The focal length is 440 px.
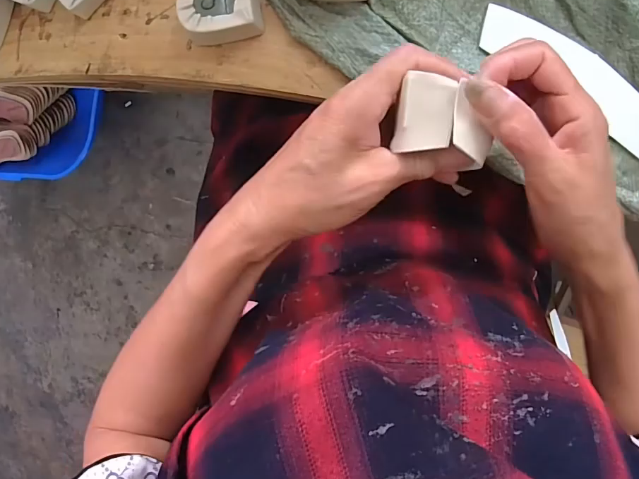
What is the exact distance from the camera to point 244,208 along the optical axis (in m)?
0.223

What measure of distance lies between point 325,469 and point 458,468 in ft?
0.171

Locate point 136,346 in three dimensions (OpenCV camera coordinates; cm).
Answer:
(-11.9, 6.5, 25.7)

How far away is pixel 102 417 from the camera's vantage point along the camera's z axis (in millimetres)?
263

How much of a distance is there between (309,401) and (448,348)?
0.234 ft

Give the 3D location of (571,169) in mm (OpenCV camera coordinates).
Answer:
(121, -38, 186)

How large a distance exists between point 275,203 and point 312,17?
0.145m

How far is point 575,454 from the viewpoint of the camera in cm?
14.9

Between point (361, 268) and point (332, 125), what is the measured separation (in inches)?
4.84

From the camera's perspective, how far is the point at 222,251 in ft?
0.754

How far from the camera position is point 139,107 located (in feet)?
3.140

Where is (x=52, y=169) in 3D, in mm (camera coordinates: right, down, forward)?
(-583, -172, 814)

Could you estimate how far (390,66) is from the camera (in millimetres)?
200

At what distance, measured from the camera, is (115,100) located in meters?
0.954

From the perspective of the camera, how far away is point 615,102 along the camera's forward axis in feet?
0.852

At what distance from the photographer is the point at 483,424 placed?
16.3cm
